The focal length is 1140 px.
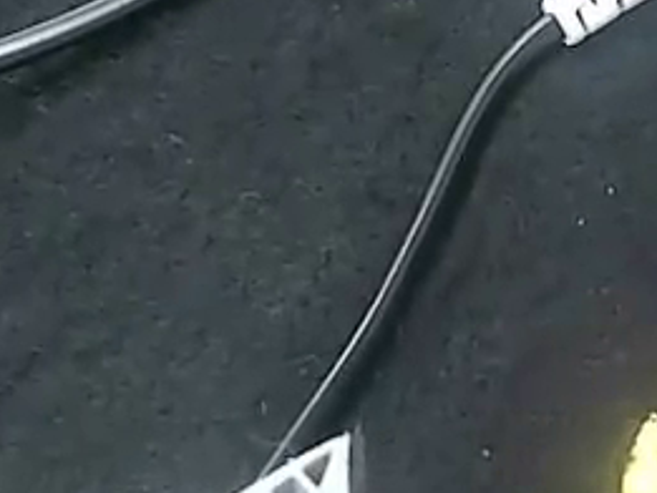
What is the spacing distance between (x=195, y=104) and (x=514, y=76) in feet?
0.168

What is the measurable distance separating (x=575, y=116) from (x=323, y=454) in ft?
0.276

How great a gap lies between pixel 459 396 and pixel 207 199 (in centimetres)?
4.9

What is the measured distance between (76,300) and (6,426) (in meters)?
0.020

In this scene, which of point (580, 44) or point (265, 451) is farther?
point (580, 44)

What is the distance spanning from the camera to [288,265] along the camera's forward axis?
17.4cm

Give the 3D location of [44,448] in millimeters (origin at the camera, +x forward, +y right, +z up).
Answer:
(165, -39, -28)

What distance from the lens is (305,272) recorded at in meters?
0.174

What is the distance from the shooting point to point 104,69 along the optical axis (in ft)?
0.624

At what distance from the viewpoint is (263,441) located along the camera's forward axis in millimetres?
163

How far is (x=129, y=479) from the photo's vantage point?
0.533 feet

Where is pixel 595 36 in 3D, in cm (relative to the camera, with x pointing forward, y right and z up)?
(18.8, 4.4, 3.5)

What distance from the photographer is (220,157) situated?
183mm

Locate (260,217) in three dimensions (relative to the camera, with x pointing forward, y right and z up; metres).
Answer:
(0.178, -0.010, 0.004)

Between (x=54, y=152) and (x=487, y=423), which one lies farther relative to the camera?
(x=54, y=152)

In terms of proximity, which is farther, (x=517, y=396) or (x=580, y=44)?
(x=580, y=44)

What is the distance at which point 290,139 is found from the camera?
0.183 meters

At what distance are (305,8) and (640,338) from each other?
77 millimetres

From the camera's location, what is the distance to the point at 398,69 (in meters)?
0.187

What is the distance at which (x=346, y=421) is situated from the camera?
0.538 feet

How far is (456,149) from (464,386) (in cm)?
3.7
